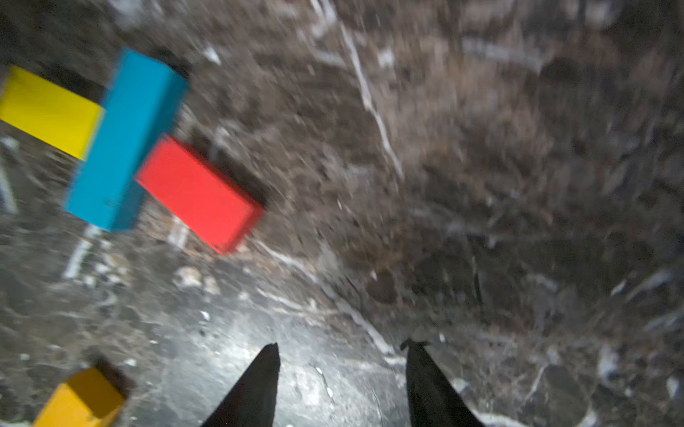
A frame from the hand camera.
- Is the spot at pixel column 103, row 58 out past 30 cm from the camera?
1. No
2. Yes
- 1.
- What's the camera depth reading for the spot at pixel column 411, row 257?
1. 6.7 cm
2. 24.7 cm
3. 12.9 cm
4. 3.5 cm
- 3.
- Tell me how far into the scene the spot at pixel column 491, row 91 sits, measured from the camera.
1. 12.7 cm
2. 6.7 cm
3. 1.9 cm
4. 3.6 cm
- 1.
- I want to know how far the spot at pixel column 229, row 20 is from the camera.
1. 14.1 cm
2. 10.1 cm
- 1.
- How far is the spot at pixel column 157, row 334 from the spot at pixel column 491, row 91?
1. 5.6 cm
2. 22.6 cm
3. 11.2 cm
4. 45.7 cm
- 2.
